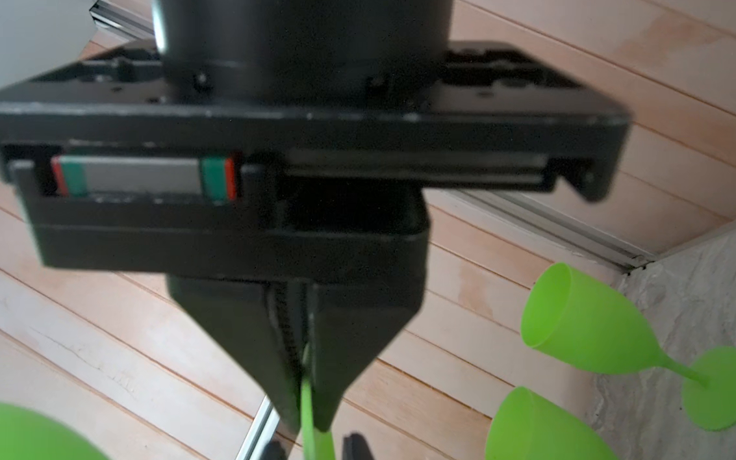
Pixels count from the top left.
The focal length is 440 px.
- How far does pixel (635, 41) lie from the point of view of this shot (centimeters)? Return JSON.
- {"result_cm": 45.9}
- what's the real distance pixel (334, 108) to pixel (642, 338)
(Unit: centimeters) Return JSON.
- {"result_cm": 44.5}
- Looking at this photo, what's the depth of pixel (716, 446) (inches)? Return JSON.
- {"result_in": 16.9}
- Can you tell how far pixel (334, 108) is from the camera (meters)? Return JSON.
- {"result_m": 0.062}
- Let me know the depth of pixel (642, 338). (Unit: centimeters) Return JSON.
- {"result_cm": 42.2}
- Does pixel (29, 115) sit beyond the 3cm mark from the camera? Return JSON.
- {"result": true}
